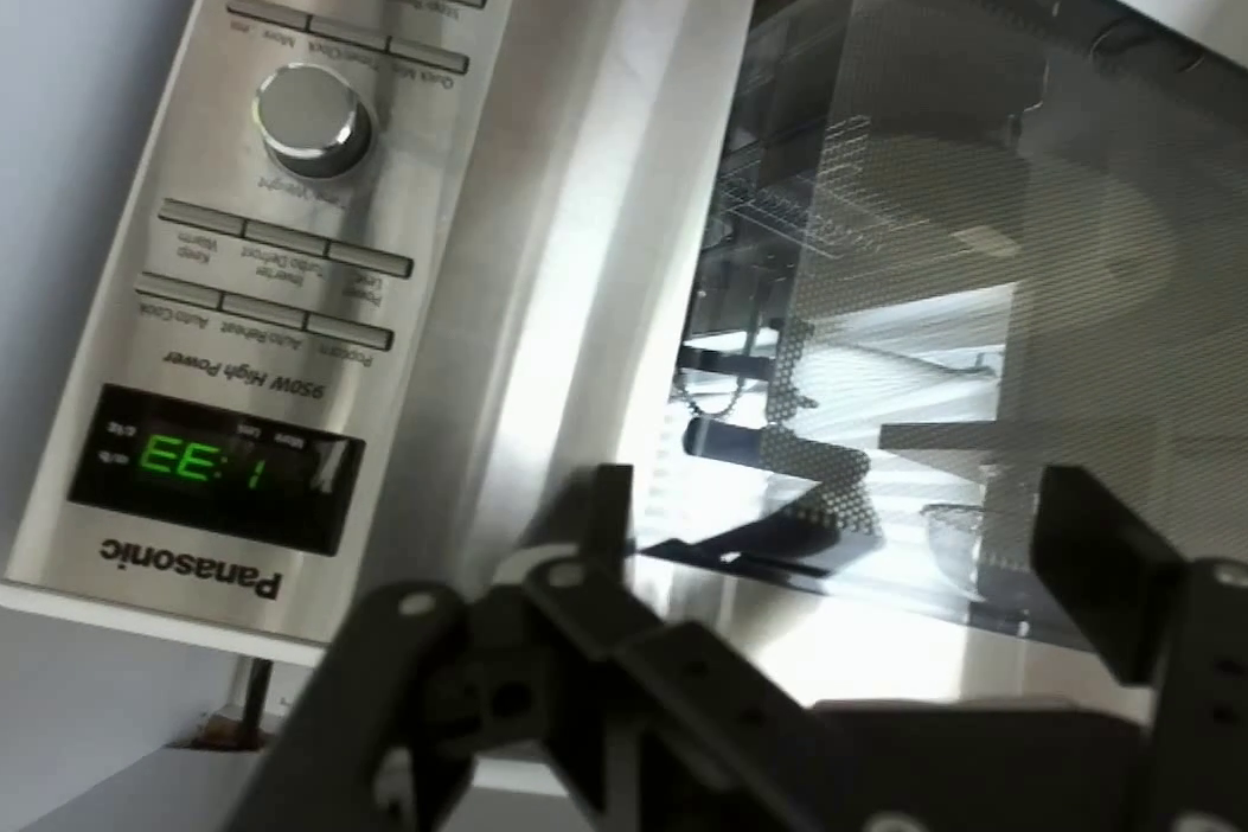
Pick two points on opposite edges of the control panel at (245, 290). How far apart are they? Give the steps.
Actual size ≈ 8.3 cm
Edges: (109, 254), (419, 336)
Size in pixels = √((419 − 109)² + (336 − 254)²) = 321 px
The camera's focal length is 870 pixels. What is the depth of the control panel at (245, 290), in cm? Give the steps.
Depth = focal length × actual size ÷ size in pixels = 870 × 8.3 ÷ 321 = 22.5 cm
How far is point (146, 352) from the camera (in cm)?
22.7
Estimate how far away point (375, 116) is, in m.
0.24
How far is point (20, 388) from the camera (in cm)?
26.3
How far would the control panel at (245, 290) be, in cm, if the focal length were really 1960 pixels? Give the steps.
Depth = focal length × actual size ÷ size in pixels = 1960 × 8.3 ÷ 321 = 50.7 cm
